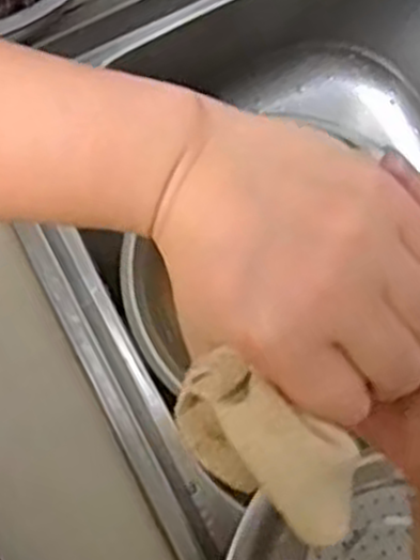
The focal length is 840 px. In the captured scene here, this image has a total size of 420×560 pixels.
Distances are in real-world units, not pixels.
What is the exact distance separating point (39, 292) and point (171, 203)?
0.270 m

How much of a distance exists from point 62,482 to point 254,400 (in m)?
0.295

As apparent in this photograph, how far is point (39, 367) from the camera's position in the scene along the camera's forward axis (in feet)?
1.726

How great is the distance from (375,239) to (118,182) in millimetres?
83

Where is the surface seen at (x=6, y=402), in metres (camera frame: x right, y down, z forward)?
(-0.125, 0.074, 0.522)

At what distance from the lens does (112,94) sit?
0.264 meters

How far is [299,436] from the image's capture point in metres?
0.253

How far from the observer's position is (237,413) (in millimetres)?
256

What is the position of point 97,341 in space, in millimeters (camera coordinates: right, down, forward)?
(-71, 38, 533)

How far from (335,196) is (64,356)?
1.010 feet

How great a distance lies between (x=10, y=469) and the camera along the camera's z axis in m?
0.519

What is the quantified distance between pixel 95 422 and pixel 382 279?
0.311 m

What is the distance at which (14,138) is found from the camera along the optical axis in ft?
0.831

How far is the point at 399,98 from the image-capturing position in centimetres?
73.9

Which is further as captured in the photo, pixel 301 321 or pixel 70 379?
pixel 70 379

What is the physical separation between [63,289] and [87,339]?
0.034 metres

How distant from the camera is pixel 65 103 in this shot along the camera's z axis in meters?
0.256

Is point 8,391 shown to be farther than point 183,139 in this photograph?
Yes

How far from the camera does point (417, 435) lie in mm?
318

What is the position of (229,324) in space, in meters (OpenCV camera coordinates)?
(0.006, 0.013, 0.257)
